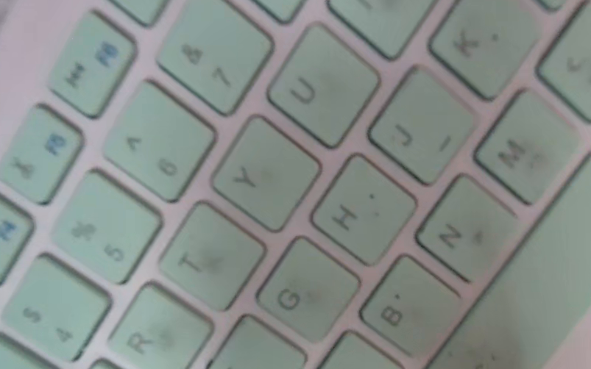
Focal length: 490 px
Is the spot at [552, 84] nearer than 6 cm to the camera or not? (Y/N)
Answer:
N
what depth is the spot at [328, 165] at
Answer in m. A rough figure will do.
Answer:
0.09 m
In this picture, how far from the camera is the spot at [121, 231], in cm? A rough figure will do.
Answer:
10 cm
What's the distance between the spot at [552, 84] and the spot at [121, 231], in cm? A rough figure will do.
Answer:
8 cm
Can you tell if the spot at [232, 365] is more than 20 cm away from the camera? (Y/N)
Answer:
N
